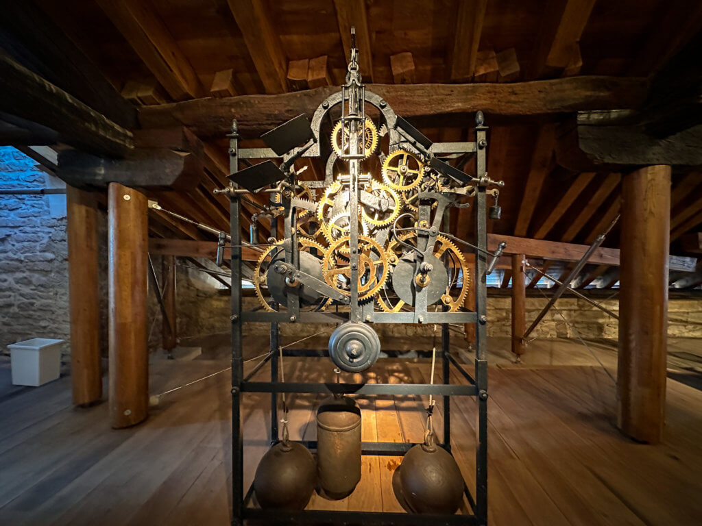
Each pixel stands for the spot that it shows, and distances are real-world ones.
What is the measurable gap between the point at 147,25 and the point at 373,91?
1.50 meters

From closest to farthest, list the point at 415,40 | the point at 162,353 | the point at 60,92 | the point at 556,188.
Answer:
the point at 60,92, the point at 415,40, the point at 556,188, the point at 162,353

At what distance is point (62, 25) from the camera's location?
75.2 inches

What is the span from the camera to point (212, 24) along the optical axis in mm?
1963

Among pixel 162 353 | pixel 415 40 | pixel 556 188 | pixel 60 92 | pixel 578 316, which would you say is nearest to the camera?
pixel 60 92

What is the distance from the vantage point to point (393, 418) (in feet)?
8.06

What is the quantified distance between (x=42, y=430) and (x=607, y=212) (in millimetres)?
5868

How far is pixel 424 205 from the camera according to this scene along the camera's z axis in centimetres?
158

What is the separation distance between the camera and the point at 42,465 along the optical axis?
188 cm

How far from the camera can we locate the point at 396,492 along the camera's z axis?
1.63 metres

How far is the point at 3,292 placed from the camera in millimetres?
3893

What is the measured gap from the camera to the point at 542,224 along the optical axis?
3809 mm

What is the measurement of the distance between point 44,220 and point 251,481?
4347 millimetres

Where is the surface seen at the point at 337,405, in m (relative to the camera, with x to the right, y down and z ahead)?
(-0.07, 0.78, 1.64)

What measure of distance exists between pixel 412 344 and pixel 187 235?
393cm

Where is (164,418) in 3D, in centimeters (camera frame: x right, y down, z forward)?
(-152, 126, 243)

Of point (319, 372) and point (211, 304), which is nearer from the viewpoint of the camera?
point (319, 372)

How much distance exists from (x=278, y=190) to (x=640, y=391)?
277cm

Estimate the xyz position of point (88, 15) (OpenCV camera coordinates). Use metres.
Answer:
(-1.68, -1.59, 1.91)

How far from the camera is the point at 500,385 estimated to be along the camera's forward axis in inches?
120

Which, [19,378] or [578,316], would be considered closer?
[19,378]

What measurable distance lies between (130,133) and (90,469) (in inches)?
90.9

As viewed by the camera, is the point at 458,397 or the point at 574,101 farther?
the point at 458,397
